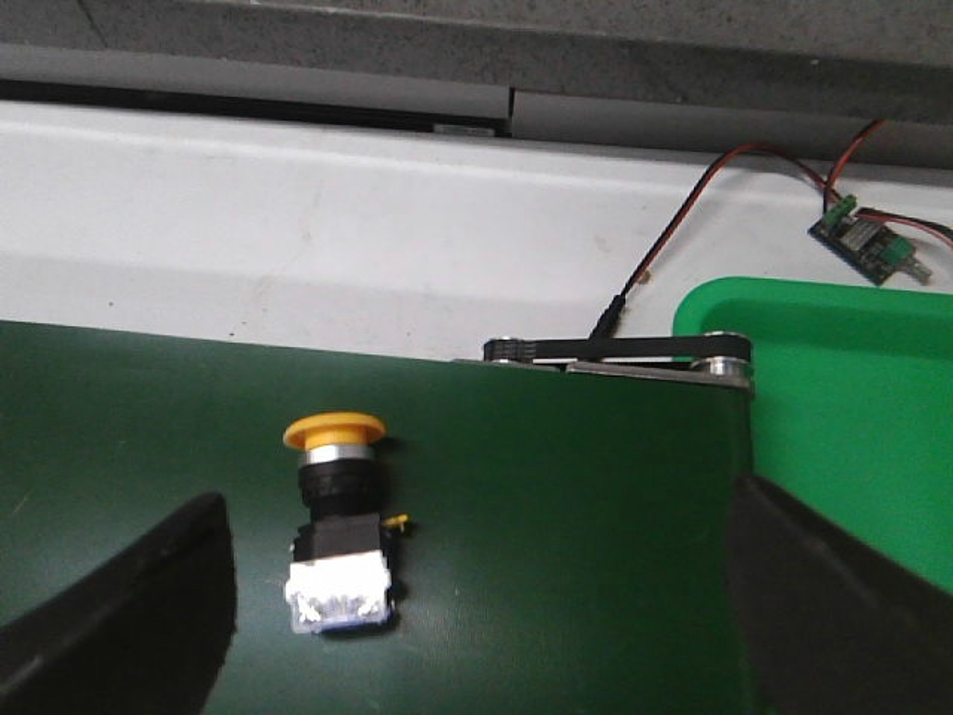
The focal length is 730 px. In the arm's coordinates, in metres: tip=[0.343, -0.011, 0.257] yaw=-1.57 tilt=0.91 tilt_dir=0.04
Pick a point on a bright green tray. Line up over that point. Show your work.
Bright green tray: pixel (852, 413)
Spot straight below the gripper: (512, 676)
Offset right in the picture: about 0.173 m
Offset up in the picture: about 0.122 m
Picture right, in the arm's axes = (cos(yaw), sin(yaw)) = (cos(-1.57), sin(-1.57)) = (0.001, -1.000)
Picture up, in the arm's axes = (-sin(yaw), cos(yaw)) = (1.000, 0.001)
Move = offset right * picture right + offset up * picture up = 0.173 * (0.001, -1.000) + 0.122 * (1.000, 0.001) = (0.122, -0.173) m
Target = tip + move = (0.343, -0.011) + (0.122, -0.173) = (0.465, -0.184) m
Distance to move = sqrt(0.122^2 + (-0.173)^2) = 0.212 m
Lined up to begin with (within 0.02 m)? 0.212 >= 0.02, so no
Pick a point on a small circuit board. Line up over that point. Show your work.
Small circuit board: pixel (874, 249)
Spot straight below the gripper: (512, 676)
Offset right in the picture: about 0.204 m
Offset up in the picture: about 0.211 m
Picture right, in the arm's axes = (cos(yaw), sin(yaw)) = (cos(-1.57), sin(-1.57)) = (0.001, -1.000)
Picture up, in the arm's axes = (-sin(yaw), cos(yaw)) = (1.000, 0.001)
Move = offset right * picture right + offset up * picture up = 0.204 * (0.001, -1.000) + 0.211 * (1.000, 0.001) = (0.211, -0.204) m
Target = tip + move = (0.343, -0.011) + (0.211, -0.204) = (0.554, -0.215) m
Distance to move = sqrt(0.211^2 + (-0.204)^2) = 0.293 m
Lined up to begin with (within 0.02 m)? 0.293 >= 0.02, so no
